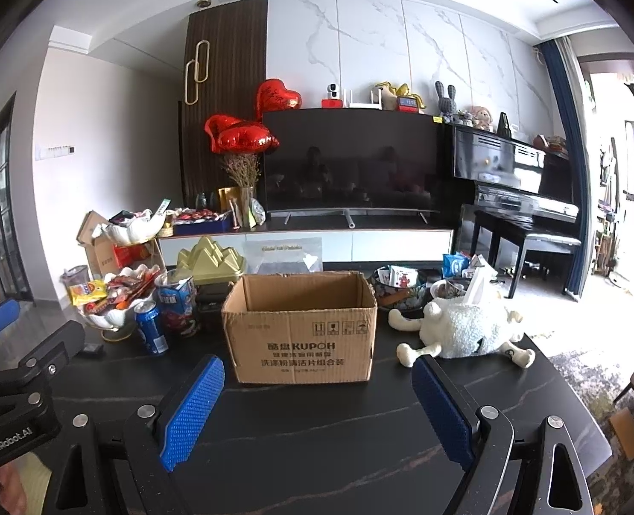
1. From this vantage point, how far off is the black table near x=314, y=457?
28.4 centimeters
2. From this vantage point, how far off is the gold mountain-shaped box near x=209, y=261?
63.2 centimeters
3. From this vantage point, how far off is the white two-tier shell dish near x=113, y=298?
49.9 centimeters
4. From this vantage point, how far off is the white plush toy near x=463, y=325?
43.1 centimeters
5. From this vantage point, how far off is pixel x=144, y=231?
56.4 centimeters
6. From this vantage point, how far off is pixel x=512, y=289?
142.6 centimeters
